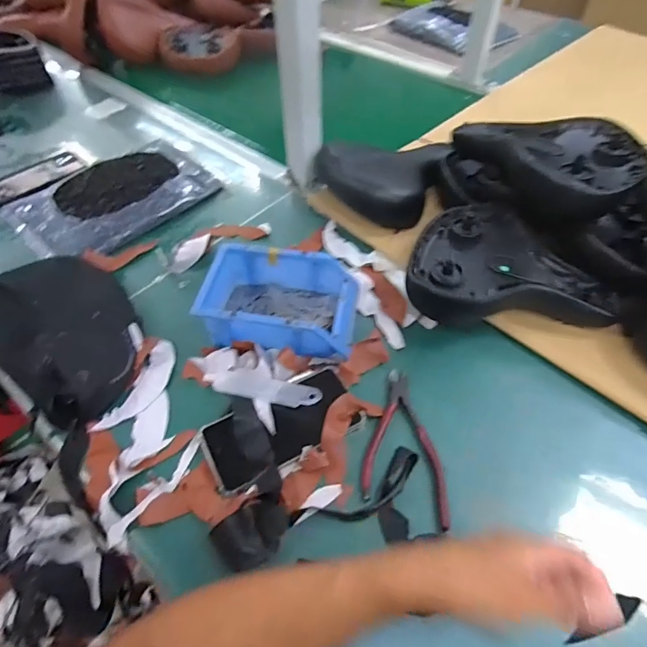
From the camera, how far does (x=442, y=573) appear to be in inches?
11.19

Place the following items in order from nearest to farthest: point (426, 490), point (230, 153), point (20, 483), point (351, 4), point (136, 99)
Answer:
point (426, 490) < point (230, 153) < point (136, 99) < point (20, 483) < point (351, 4)

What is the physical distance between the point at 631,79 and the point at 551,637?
3.871 feet

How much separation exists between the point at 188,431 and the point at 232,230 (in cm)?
32.3

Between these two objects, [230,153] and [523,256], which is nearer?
[523,256]

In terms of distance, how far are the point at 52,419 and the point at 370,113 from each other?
0.978 meters

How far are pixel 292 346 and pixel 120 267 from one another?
29.7 centimetres

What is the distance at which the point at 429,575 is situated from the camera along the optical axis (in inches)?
11.18

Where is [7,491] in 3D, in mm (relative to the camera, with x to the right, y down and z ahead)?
(-793, 423, 1104)

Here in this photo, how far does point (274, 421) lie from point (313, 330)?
105mm

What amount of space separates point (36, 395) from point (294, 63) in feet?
1.706

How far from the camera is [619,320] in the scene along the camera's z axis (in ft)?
1.734

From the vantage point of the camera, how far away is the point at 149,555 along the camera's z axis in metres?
0.413

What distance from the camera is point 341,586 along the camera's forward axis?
0.296 meters

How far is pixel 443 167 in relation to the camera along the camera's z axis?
68.3cm

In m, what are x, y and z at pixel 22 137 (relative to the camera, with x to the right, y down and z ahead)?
(-0.635, -0.393, 0.927)

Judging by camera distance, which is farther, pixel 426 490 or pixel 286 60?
pixel 286 60

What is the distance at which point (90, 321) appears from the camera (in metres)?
0.532

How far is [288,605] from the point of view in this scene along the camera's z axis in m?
0.311

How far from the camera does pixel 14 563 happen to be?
2.792 ft

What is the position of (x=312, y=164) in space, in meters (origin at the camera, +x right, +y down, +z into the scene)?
(-0.017, -0.254, 0.701)

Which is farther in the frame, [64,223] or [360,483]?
[64,223]

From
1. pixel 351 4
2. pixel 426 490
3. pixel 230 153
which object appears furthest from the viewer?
pixel 351 4
